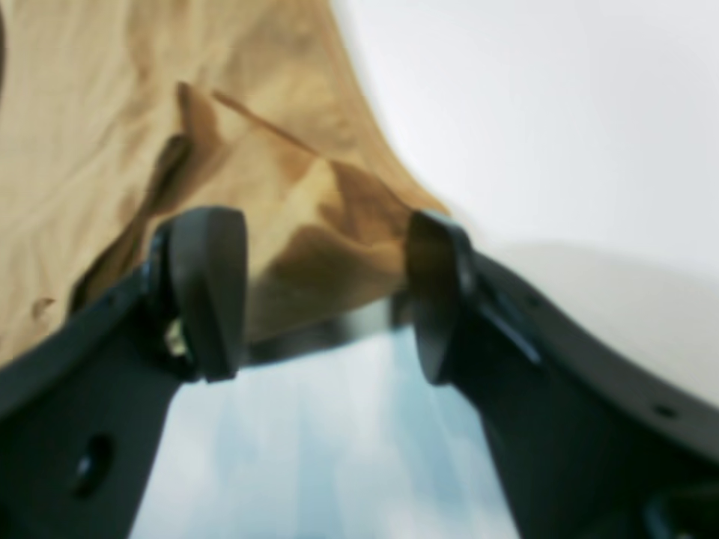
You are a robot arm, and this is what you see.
- Can you tell if the t-shirt @ (x=69, y=150) is closer to the camera than pixel (x=256, y=56)?
- no
- Depth to pixel (x=293, y=294), please. [centimetres]
- 13.6cm
- What's the range from the camera to pixel (x=10, y=235), in centimetres?
- 26.0cm
- Which of pixel (x=107, y=448) and pixel (x=382, y=336) is the camera farther from?
- pixel (x=382, y=336)
